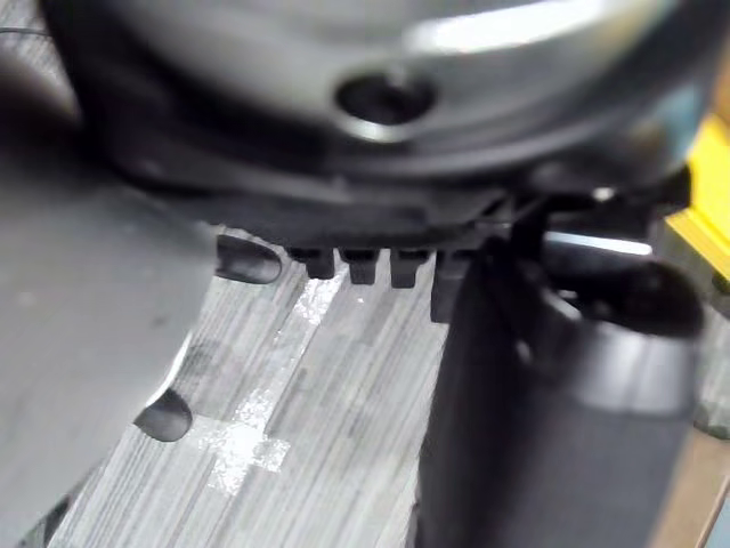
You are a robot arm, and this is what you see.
Relative to the camera, the spot at (x=492, y=163) sits at a depth of 4.6 centimetres.
Measured in 3D, the distance from the spot at (x=106, y=500) to the spot at (x=670, y=142) is 82.6 centimetres.
The camera's distance to the spot at (x=305, y=103) comes out to 4.3 centimetres.
